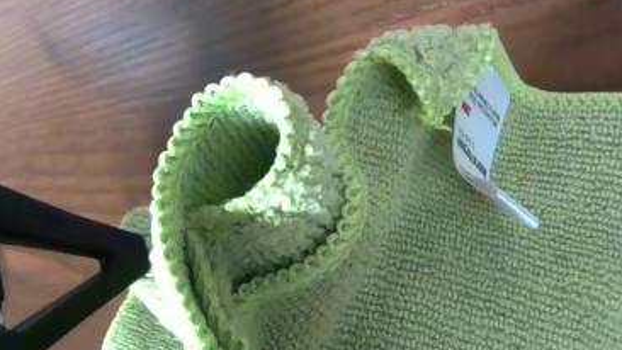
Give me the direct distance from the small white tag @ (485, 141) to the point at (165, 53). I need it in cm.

18.0 cm

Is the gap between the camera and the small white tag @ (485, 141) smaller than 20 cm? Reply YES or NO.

YES

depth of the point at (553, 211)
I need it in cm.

13.8 cm

